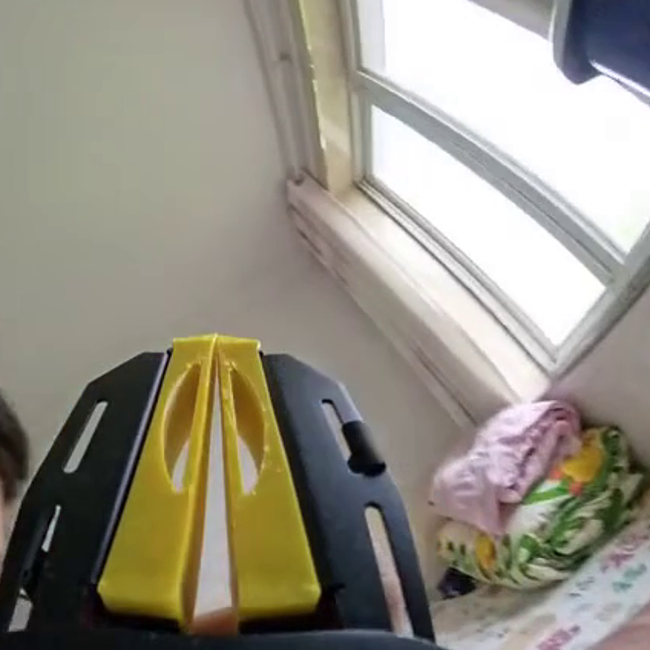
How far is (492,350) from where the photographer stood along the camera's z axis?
2.663 metres

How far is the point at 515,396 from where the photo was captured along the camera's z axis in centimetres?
255.1

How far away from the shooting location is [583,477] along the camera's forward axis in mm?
2069

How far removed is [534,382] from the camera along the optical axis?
2.588 metres

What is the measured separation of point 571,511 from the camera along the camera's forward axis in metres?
1.966

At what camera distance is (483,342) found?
2.677 meters
